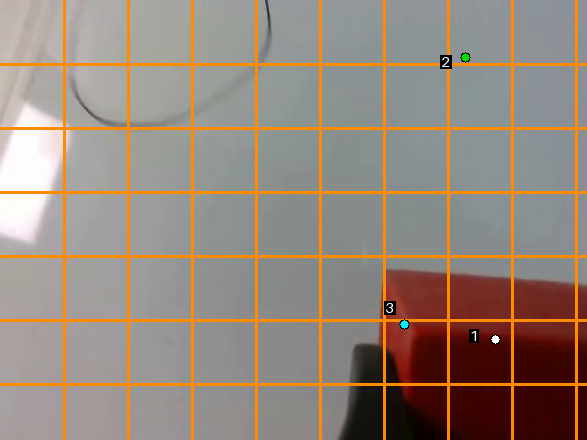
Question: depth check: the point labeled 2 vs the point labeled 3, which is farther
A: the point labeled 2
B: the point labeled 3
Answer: A

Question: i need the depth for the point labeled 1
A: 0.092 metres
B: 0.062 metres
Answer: A

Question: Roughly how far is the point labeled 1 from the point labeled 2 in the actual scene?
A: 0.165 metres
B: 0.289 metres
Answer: B

